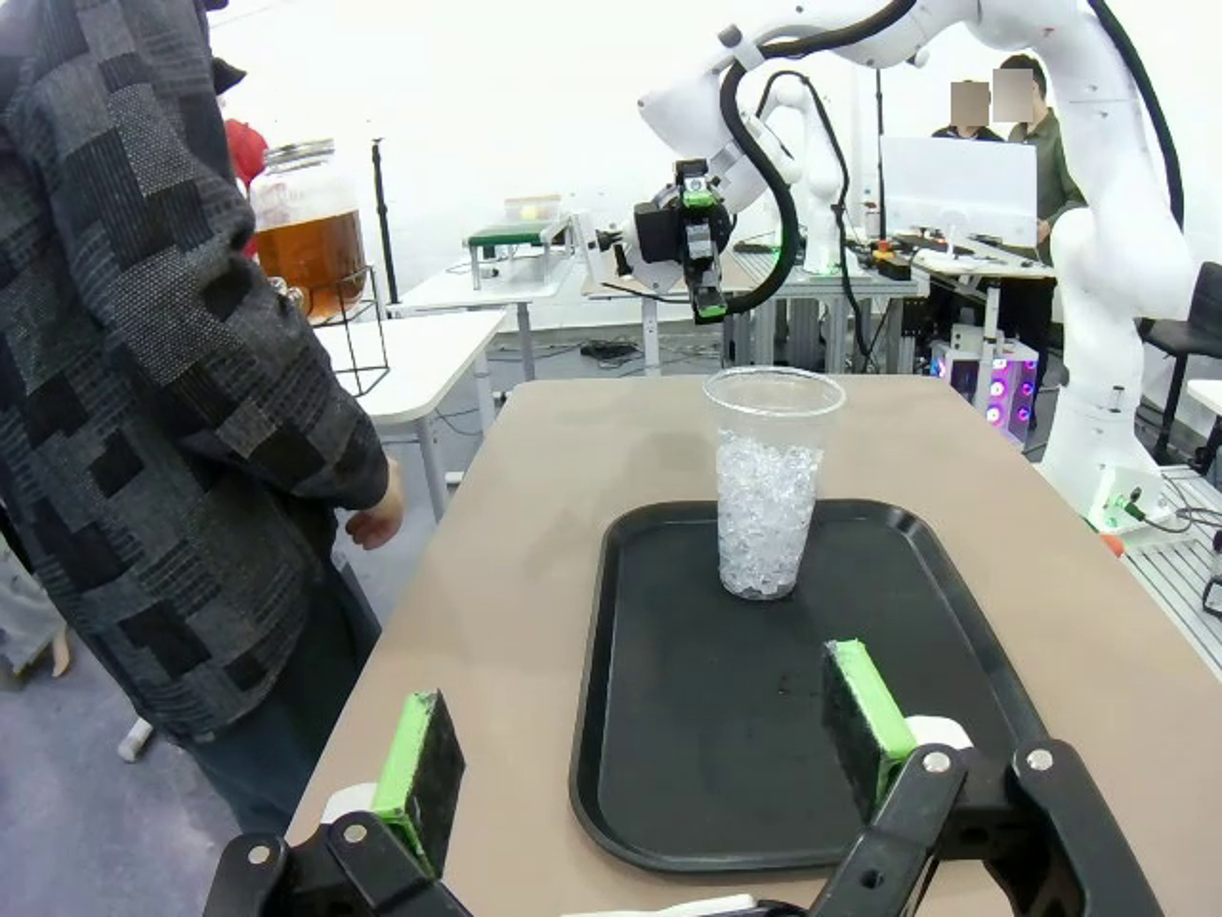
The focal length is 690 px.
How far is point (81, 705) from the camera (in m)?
1.399
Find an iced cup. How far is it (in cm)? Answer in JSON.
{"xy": [768, 482], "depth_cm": 42.3}
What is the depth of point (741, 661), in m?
0.420
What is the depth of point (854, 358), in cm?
258.5
